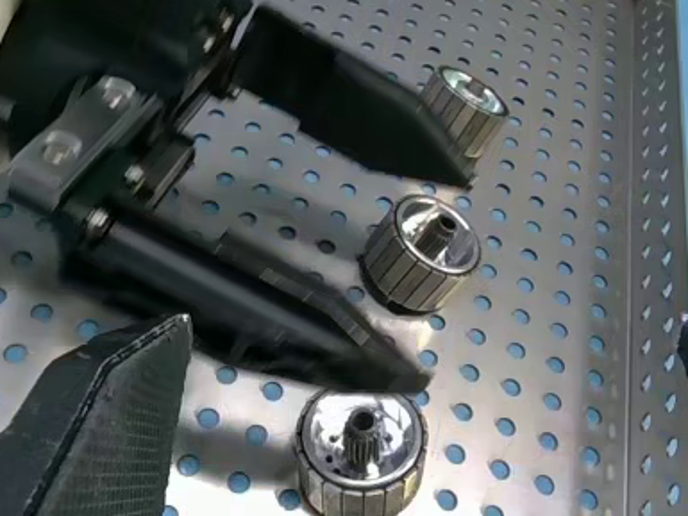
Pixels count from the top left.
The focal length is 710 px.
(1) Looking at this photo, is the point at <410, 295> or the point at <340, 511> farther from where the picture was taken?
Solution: the point at <410, 295>
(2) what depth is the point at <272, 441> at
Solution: 20.6 cm
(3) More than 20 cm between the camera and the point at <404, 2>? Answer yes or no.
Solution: yes
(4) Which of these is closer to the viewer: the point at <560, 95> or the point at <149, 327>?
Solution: the point at <149, 327>
